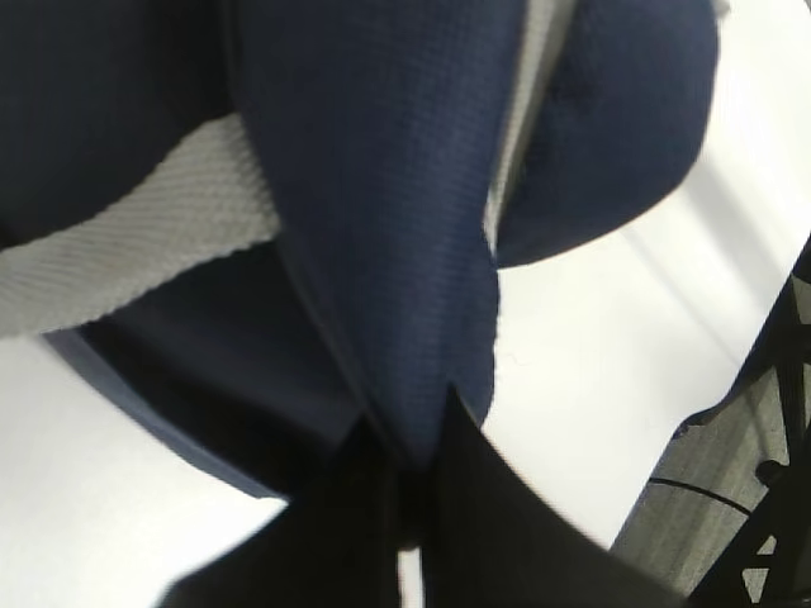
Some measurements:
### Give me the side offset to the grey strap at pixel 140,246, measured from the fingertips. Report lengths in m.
0.042 m left

